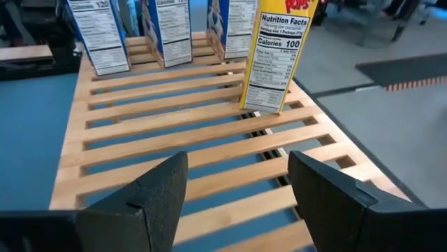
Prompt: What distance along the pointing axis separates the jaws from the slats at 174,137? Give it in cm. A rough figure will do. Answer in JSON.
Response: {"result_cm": 9}

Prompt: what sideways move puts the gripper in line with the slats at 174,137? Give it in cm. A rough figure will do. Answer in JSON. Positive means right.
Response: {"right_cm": -5}

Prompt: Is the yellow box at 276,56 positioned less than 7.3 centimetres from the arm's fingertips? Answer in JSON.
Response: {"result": false}

